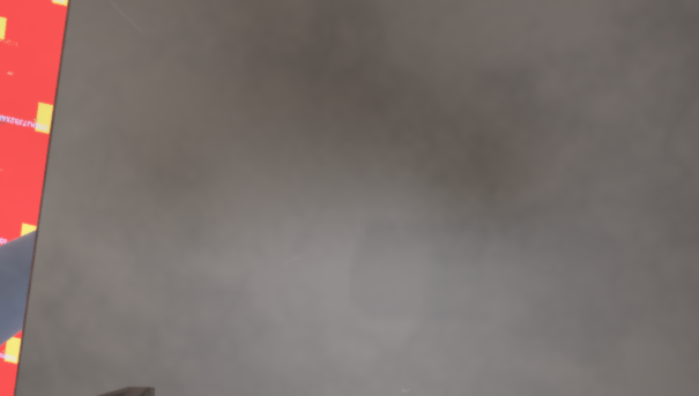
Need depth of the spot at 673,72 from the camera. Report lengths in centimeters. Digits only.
19.2
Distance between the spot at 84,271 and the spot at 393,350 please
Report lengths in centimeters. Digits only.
11.5
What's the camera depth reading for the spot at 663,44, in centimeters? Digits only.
19.0
